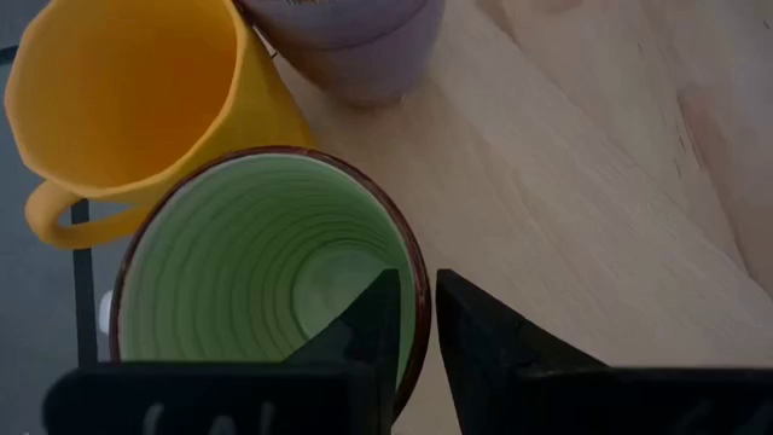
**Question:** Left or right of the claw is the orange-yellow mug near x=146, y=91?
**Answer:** left

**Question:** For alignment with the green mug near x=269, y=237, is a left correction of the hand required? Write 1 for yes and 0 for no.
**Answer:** 1

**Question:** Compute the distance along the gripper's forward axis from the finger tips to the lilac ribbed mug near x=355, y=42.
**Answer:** about 5.9 cm

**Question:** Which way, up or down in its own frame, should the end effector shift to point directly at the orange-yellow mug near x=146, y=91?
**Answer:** up

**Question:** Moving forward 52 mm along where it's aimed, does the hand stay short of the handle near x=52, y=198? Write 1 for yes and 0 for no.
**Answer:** 0

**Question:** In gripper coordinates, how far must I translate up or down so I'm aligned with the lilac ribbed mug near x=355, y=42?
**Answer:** 6.8 cm up

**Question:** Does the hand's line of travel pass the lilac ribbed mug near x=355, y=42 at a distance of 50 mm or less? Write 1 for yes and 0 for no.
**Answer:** 0

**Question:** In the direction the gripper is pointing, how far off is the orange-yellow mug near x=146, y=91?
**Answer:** about 6.8 cm

